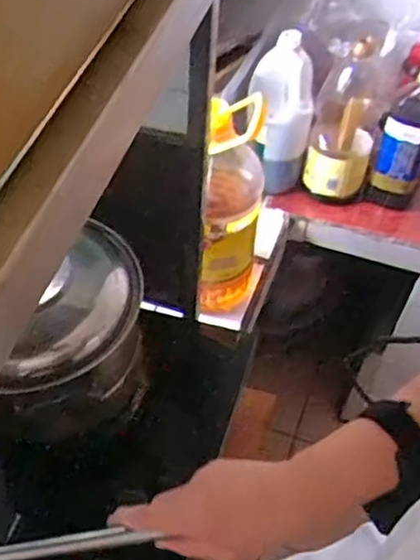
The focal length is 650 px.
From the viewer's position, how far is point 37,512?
873 millimetres

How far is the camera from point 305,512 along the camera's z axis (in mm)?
457

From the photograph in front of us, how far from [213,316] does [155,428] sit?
226 millimetres

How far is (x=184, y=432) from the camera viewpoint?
36.57 inches

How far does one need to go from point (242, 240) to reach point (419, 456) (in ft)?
1.85

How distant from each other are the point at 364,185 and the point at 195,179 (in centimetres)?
47.3

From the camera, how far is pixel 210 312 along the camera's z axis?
1062mm

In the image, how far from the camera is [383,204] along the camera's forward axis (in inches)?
48.13

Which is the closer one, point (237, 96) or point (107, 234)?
point (107, 234)

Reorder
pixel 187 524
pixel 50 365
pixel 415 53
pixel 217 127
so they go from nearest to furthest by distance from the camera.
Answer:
pixel 187 524, pixel 50 365, pixel 217 127, pixel 415 53

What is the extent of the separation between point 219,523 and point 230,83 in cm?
80.5

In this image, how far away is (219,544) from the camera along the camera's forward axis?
0.45 metres

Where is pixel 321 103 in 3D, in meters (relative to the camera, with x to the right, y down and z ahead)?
(0.182, -0.287, 1.140)

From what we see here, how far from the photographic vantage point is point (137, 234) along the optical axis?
0.90m

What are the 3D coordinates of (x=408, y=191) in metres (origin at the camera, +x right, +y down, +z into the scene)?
(0.347, -0.150, 1.207)

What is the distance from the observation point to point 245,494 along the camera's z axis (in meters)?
0.46

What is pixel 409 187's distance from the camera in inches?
47.12

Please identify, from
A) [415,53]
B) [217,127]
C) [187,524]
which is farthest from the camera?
[415,53]

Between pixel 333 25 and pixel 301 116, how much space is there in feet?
0.81

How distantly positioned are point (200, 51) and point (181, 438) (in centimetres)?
52.5

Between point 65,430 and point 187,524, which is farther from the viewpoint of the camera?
point 65,430

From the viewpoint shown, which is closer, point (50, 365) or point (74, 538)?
point (74, 538)

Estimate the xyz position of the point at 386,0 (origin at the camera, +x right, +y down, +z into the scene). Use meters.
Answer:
(0.347, -0.552, 1.412)
